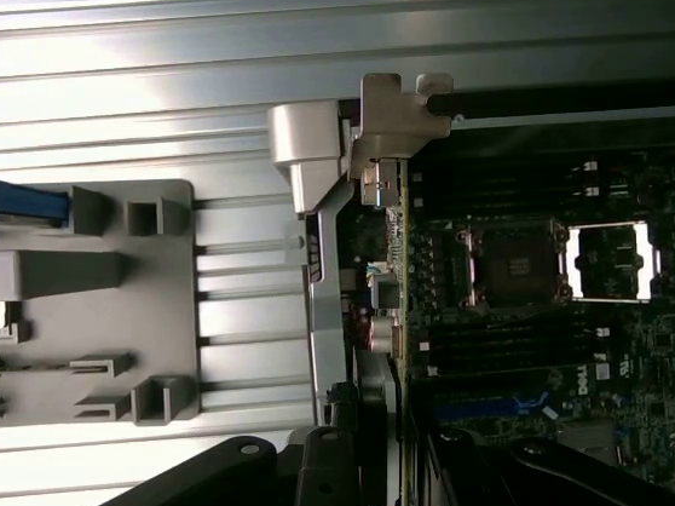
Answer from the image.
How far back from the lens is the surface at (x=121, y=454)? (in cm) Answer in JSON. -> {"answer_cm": 42.1}
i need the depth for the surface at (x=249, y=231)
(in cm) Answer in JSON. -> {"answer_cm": 41.7}
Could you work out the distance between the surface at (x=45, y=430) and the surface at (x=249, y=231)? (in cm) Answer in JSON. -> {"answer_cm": 25.3}
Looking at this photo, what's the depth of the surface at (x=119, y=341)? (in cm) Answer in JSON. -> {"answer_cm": 41.5}
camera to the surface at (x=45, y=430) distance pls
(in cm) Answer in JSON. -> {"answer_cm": 42.4}
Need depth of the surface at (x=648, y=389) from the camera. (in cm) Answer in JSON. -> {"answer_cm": 39.4}
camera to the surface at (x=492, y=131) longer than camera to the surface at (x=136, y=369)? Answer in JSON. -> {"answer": false}
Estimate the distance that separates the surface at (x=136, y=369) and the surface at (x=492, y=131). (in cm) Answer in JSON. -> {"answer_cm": 34.5}
